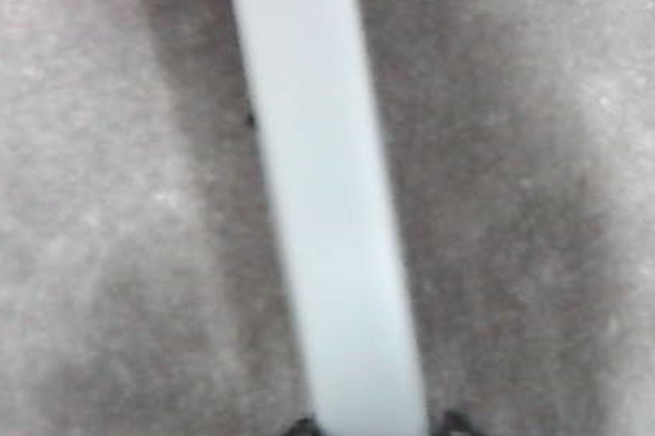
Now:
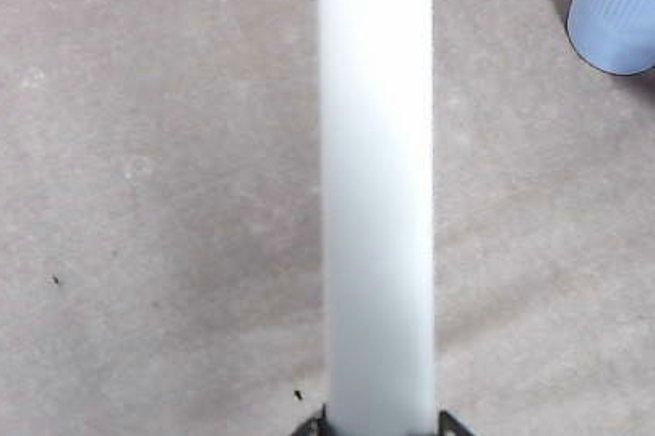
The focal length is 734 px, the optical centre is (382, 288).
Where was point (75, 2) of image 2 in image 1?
out of view
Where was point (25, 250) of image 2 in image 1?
out of view
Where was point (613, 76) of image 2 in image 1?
out of view
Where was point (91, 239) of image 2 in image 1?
out of view
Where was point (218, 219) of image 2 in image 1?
out of view
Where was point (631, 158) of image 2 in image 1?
out of view
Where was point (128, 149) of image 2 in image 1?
out of view
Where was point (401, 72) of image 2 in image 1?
moved
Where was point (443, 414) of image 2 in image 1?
on the gripper
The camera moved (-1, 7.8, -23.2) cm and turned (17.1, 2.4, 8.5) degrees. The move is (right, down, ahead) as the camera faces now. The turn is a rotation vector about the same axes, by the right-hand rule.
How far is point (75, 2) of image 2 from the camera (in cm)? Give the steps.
Match in image 1: out of view, so can't triangulate
Depth by eye: about 39.1 cm
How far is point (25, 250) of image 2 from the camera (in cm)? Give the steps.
Match in image 1: out of view, so can't triangulate
Depth by eye: about 34.4 cm
